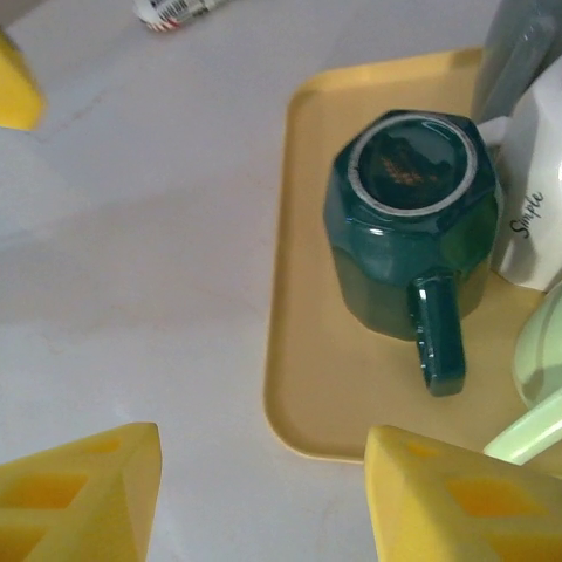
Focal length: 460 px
The yellow tray located at (x=317, y=386) is the target. Which way does the dark green mug have to move in the image to reach it, right or left?
(A) left (B) right
=> (A) left
Which way in the image, up or down, should the robot move the yellow tray located at (x=317, y=386) to put it at the dark green mug?
(A) down (B) up
=> (B) up
For the yellow tray located at (x=317, y=386) to reach the dark green mug, which depth direction relative to the camera is needed: farther or closer?
(A) closer (B) farther
=> (A) closer
